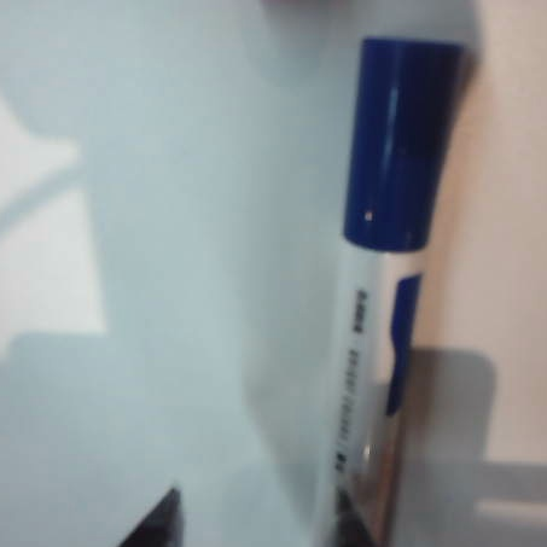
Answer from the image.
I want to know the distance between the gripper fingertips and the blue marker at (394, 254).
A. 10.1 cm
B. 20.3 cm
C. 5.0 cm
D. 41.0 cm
C. 5.0 cm
